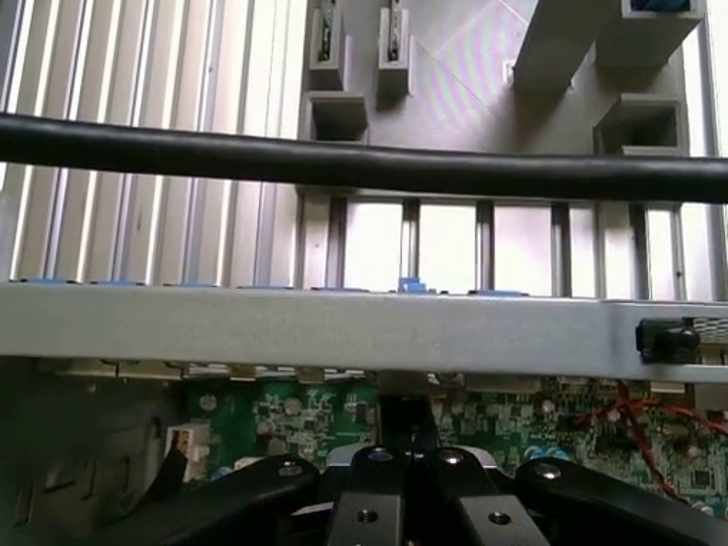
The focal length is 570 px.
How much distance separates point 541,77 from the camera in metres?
0.295

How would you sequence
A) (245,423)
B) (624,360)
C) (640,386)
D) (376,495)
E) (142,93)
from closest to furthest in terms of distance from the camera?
(376,495)
(624,360)
(640,386)
(245,423)
(142,93)

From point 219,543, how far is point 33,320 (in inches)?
2.77

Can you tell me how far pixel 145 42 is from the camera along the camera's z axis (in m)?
0.326

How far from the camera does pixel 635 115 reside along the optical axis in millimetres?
267

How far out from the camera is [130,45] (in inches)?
12.82

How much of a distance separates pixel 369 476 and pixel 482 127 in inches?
9.36

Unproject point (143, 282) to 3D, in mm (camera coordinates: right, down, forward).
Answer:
(-118, 5, 300)

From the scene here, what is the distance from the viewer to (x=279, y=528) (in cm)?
10.0

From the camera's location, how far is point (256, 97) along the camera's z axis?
31.5cm

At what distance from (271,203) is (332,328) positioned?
0.644 ft

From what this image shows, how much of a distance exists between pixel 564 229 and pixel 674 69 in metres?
0.108

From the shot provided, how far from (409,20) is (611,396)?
22.5 cm

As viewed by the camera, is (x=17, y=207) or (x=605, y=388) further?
(x=17, y=207)

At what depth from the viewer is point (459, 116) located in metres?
0.304

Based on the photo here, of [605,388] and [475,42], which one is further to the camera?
[475,42]

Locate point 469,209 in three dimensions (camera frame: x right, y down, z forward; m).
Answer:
(0.057, -0.034, 0.302)

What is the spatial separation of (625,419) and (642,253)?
0.090m

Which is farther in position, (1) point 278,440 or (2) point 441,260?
(2) point 441,260

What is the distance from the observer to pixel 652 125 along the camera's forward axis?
10.70 inches

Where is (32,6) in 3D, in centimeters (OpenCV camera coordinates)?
(-20.1, -16.2, 33.5)

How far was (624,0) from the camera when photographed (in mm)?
269

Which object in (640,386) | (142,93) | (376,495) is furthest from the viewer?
(142,93)
